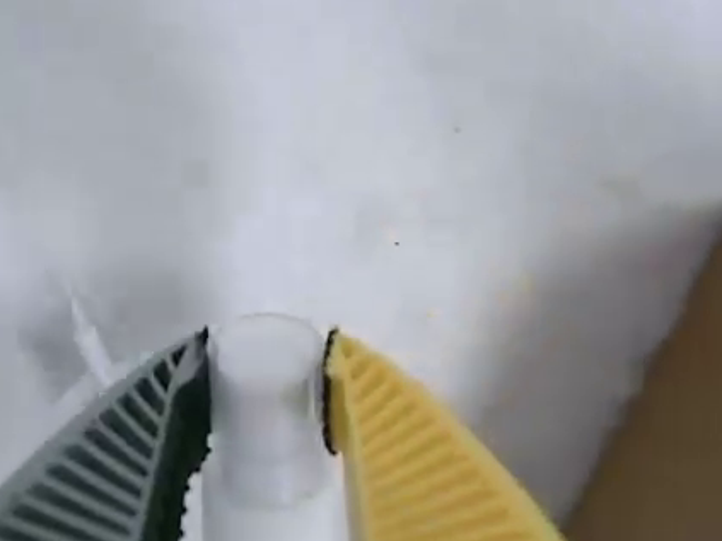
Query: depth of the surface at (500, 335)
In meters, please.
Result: 0.166 meters.
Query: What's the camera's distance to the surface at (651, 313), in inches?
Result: 6.6 inches.
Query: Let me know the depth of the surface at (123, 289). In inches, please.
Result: 5.9 inches.
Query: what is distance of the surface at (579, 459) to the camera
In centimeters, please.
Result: 18.7 centimeters.
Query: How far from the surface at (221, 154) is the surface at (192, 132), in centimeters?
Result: 0.7 centimeters.
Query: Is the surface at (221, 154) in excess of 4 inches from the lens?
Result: Yes.
